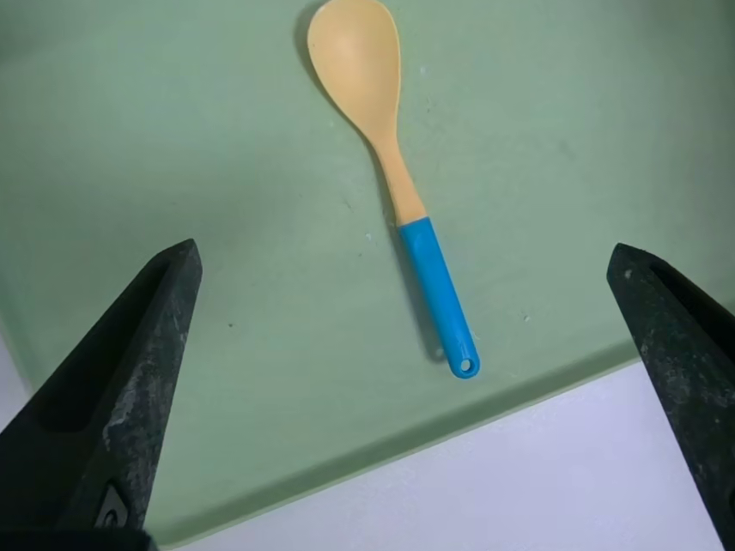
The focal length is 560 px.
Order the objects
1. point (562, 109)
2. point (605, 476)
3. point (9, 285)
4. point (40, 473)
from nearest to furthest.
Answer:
point (40, 473) → point (9, 285) → point (562, 109) → point (605, 476)

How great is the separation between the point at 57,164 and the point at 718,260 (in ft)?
1.082

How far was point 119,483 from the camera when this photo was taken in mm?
78

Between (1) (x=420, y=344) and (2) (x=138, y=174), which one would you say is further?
(1) (x=420, y=344)

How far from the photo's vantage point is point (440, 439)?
0.273 m

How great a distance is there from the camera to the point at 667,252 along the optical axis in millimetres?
288

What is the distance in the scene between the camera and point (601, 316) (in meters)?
0.286

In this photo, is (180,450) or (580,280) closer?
(180,450)

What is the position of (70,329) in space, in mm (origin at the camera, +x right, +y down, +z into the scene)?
(-134, 24, 249)

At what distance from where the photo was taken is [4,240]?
242 mm

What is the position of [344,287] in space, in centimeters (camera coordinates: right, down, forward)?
(-1.1, 0.6, 26.5)

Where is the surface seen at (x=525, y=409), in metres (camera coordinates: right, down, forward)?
(0.082, 0.069, 0.285)

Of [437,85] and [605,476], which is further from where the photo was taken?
[605,476]

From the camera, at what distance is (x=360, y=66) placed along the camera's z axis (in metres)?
0.251

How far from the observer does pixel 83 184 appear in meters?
0.244

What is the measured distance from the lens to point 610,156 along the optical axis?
0.917 ft

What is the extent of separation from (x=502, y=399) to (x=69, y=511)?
242 millimetres

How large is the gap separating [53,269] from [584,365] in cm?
26.1

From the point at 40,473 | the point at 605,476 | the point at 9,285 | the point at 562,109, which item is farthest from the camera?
the point at 605,476

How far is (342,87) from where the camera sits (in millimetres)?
251

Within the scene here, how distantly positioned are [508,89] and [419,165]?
5.8 centimetres

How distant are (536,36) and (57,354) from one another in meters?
0.271

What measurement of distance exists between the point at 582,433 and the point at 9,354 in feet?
0.926
